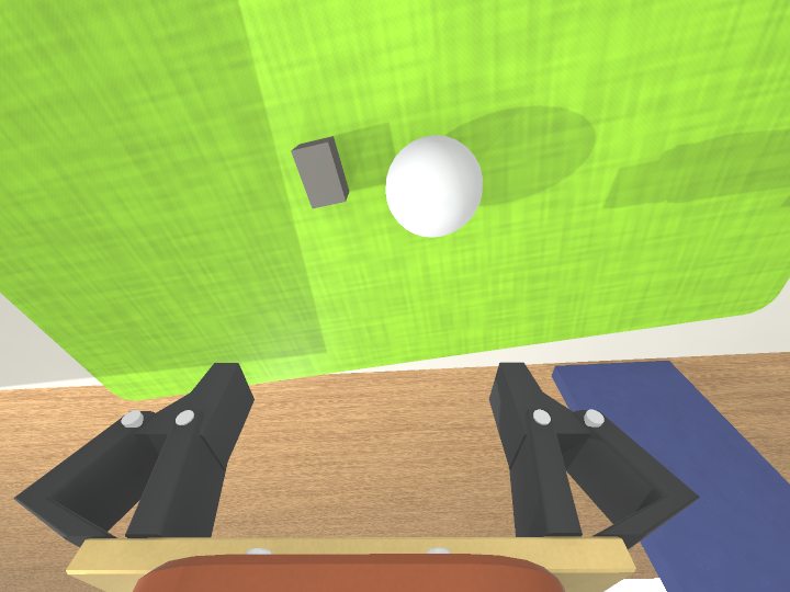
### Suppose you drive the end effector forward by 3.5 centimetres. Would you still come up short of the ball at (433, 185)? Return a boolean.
True

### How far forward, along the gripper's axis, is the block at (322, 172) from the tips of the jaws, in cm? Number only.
9.5

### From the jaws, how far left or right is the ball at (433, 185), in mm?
right by 26

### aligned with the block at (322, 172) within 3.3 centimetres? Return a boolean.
False

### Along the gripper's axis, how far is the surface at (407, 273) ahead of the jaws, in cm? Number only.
11.3

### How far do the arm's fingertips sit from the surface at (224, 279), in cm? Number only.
15.9

